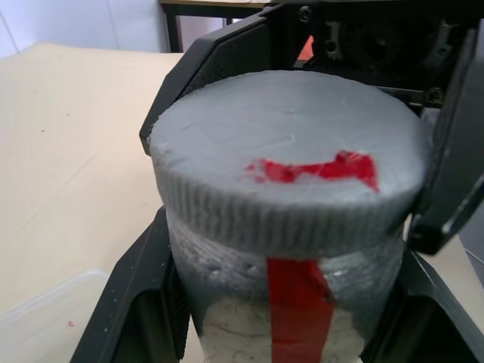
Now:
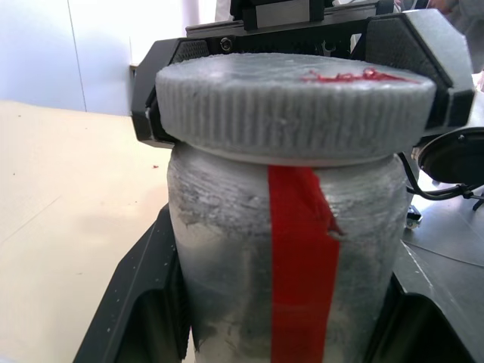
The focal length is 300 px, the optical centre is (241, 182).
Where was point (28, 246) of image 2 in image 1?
[86, 179]
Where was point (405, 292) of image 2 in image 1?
on the gripper
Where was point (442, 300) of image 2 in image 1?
on the gripper
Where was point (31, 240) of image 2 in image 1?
[88, 175]
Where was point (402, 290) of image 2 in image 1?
on the gripper
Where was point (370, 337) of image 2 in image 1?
on the gripper
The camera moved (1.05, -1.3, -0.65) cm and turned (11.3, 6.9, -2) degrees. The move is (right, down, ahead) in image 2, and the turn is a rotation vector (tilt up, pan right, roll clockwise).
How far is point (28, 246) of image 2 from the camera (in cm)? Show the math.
Same point in image 1: (86, 179)
Lens distortion: small
With the camera's turn undone = (86, 179) rotated by (-11.3, -6.9, 2) degrees = (33, 234)
Shift in y = 234 − 246 = -12 px
Pixels from centre = 234 − 182 = 52 px
Depth = (focal length × move down − pixels from centre × move ahead) / shift = (300 × (-1.3) − 52 × (-0.65)) / (-12) = (-390 − (-33.8)) / (-12) = -356.2 / (-12) = 29.7 cm
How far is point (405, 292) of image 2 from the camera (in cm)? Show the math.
Same point in image 1: it moves with the camera, so can't triangulate
Depth ≈ 5.8 cm
